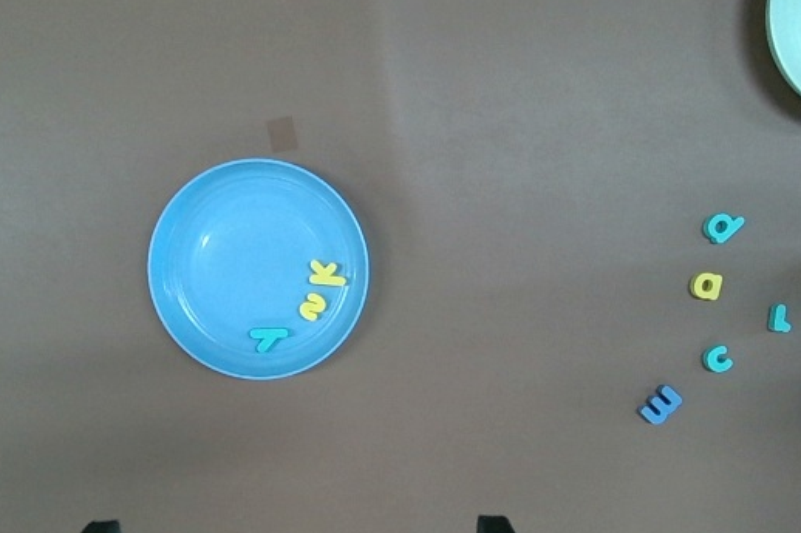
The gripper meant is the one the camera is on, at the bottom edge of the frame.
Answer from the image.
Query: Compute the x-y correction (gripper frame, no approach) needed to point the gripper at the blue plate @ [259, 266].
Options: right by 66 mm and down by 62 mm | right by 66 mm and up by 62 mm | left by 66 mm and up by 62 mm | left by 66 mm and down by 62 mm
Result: left by 66 mm and up by 62 mm
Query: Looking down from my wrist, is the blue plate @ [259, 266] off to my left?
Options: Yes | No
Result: Yes
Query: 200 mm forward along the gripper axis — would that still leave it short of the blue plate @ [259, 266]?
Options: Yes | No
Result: Yes
